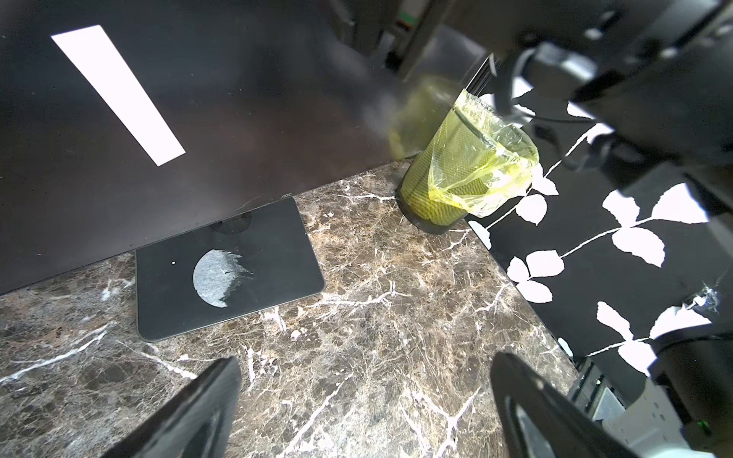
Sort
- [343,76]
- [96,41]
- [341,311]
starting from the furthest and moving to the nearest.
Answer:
[341,311] → [343,76] → [96,41]

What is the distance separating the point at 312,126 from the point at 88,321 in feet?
1.130

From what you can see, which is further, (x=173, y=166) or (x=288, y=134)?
(x=288, y=134)

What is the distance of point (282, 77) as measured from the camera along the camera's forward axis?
0.195 meters

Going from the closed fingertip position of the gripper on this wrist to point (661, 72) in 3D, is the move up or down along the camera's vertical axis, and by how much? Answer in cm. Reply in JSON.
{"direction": "up", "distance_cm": 8.6}

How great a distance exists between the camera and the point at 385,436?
0.366 metres

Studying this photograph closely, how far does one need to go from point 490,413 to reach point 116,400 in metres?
0.544

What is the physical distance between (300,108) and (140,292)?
1.034ft

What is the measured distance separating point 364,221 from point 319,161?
316 millimetres

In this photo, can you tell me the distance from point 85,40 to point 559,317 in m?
0.948

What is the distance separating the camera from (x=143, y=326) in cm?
31.5

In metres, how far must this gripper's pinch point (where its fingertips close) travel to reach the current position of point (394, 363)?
0.384

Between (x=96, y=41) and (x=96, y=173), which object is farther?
(x=96, y=173)

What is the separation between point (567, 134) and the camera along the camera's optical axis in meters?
0.638

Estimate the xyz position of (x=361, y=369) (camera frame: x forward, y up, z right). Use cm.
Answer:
(40.6, -21.8, 0.0)

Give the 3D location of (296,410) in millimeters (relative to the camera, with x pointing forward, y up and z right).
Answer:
(339, -234, -86)

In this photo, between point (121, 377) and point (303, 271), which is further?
point (303, 271)

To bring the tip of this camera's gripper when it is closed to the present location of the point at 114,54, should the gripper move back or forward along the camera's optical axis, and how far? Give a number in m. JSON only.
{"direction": "forward", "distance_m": 0.033}

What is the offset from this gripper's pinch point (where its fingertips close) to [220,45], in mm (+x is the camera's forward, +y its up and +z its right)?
(59, 150, -85)

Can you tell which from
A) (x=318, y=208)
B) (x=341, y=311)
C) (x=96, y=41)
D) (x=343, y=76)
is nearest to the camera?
(x=96, y=41)

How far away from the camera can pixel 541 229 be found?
0.709 m

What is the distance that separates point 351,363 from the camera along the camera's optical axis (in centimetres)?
40.6

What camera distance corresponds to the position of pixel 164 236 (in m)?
0.239

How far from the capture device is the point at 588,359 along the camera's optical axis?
0.660 meters

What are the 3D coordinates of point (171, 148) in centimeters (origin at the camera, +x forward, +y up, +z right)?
(18.0, 4.9, -13.4)

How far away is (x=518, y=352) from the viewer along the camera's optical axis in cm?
56.9

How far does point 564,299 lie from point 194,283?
0.857m
